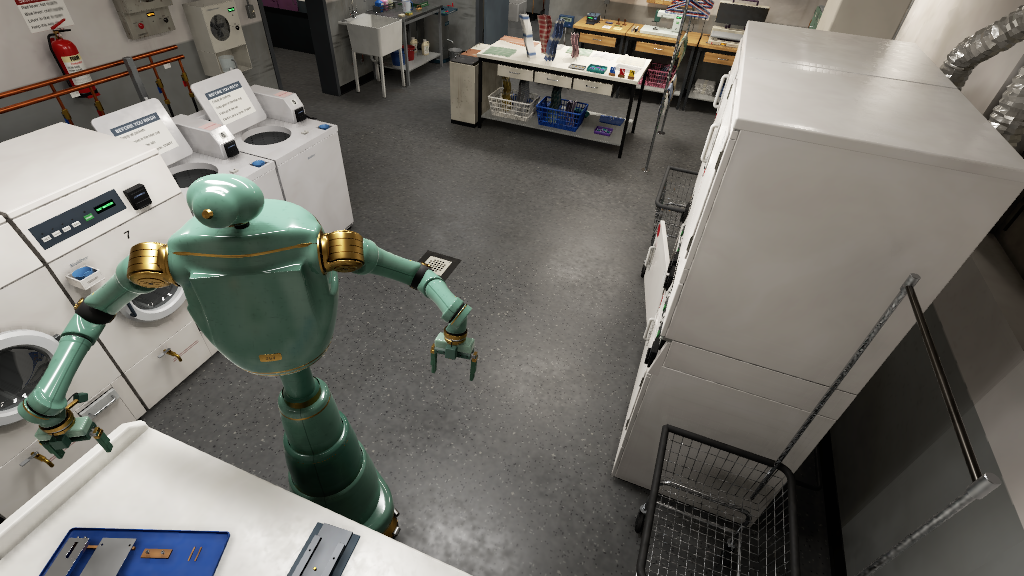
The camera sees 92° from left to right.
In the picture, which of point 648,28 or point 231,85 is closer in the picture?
point 231,85

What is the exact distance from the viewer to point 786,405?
1.939 meters

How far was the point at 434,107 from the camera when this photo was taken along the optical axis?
651.4cm

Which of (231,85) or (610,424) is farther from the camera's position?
(231,85)

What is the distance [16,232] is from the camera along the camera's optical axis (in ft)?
6.791

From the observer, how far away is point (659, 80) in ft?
22.668

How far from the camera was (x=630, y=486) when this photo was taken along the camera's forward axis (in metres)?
2.637

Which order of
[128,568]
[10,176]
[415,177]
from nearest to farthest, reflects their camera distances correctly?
[128,568] → [10,176] → [415,177]

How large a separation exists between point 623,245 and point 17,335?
382.5 centimetres

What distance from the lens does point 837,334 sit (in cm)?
167.8

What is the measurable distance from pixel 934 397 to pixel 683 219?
1465mm

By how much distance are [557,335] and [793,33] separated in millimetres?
2136

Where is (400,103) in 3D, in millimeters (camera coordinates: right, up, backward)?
(-1468, 2430, -6557)

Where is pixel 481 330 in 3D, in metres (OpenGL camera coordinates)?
(-0.212, -0.295, -3.457)

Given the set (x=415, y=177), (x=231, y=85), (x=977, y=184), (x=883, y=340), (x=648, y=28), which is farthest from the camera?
(x=648, y=28)

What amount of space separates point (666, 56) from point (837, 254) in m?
6.567

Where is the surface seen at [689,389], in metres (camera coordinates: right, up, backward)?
(0.740, -0.423, -2.077)

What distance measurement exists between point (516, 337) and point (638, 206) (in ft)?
7.180

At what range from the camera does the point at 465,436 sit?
281.4 centimetres

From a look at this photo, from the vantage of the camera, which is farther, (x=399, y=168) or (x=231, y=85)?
(x=399, y=168)

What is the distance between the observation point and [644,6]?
6.854 m

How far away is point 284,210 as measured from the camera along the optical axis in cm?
136.3

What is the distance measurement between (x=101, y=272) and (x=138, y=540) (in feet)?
4.423
